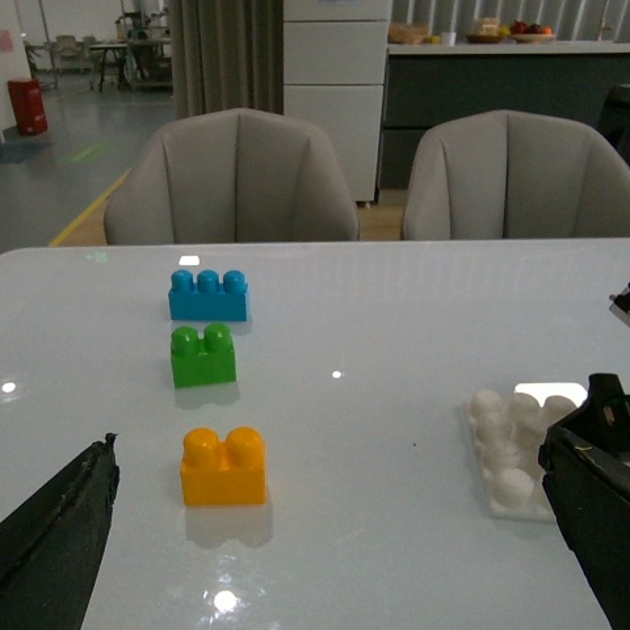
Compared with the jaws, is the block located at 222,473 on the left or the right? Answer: Left
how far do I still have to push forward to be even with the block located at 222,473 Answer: 20 centimetres
